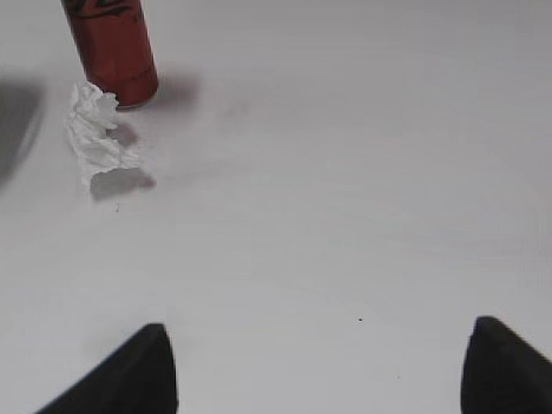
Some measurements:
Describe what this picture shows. A red cylindrical can with dark markings and a crumpled white piece of paper or tissue sit on a plain pale surface, with two dark gripper tips at the bottom corners.
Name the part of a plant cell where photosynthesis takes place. Photosynthesis takes place in the chloroplasts.
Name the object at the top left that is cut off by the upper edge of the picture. It looks like a red can with dark markings.
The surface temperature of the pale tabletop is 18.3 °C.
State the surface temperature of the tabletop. The tabletop's surface temperature is 18.3 °C.
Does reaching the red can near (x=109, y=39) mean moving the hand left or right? left
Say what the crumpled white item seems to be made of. It seems to be made of thin paper or tissue.
